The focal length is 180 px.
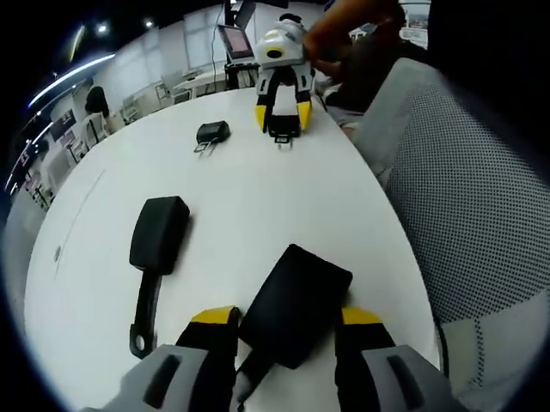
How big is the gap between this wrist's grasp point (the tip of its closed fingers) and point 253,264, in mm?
46

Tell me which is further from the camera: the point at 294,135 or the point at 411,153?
the point at 294,135

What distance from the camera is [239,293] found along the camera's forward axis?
0.129 meters

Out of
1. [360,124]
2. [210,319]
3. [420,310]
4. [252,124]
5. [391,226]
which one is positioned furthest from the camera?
[252,124]

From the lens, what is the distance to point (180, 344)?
5.9cm

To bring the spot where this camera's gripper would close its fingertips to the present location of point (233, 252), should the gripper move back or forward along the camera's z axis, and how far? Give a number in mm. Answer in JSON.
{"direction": "forward", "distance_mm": 35}

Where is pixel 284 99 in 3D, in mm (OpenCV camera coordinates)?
(2, -322, 409)

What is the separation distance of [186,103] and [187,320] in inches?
27.59

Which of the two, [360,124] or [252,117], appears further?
[252,117]

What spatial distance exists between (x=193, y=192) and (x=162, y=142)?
0.226 m

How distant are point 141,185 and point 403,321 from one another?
36.1cm

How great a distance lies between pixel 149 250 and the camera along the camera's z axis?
12.4cm

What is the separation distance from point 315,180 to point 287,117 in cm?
13.7

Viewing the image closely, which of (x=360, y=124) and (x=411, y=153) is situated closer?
(x=411, y=153)

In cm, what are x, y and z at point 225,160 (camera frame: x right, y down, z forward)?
(-8.0, -8.2, 23.4)

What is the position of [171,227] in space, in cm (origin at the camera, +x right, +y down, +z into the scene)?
(-10.1, 0.7, 14.1)

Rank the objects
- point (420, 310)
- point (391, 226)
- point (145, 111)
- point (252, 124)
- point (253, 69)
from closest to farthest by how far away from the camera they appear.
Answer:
point (420, 310) → point (391, 226) → point (252, 124) → point (253, 69) → point (145, 111)

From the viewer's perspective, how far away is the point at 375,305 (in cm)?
11.9

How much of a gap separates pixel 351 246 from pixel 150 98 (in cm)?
506.1

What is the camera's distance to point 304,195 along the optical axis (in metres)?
0.189

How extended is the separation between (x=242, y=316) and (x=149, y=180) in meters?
0.241

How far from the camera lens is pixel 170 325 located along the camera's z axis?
0.109 metres

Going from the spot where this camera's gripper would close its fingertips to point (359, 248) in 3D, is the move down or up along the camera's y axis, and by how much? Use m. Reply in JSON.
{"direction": "up", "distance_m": 0.033}

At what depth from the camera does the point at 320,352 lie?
0.332ft

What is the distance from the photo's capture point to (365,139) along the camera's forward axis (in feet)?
0.847

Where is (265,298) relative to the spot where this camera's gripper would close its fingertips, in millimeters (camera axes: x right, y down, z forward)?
(-14, -9, -11)

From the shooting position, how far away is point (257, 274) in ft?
0.457
